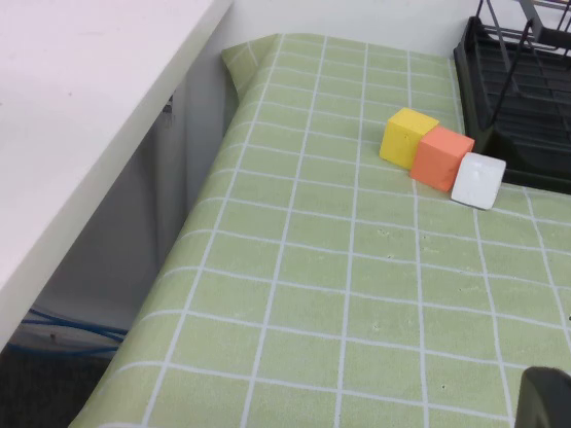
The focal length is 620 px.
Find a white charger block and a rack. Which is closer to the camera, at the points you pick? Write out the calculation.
White charger block: pixel (478, 179), depth ≈ 48.7 cm
Rack: pixel (566, 82), depth ≈ 71.7 cm
Depths: 48.7 < 71.7
Answer: white charger block
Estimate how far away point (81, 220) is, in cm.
41.4
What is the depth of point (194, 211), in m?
0.461
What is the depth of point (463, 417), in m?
0.344
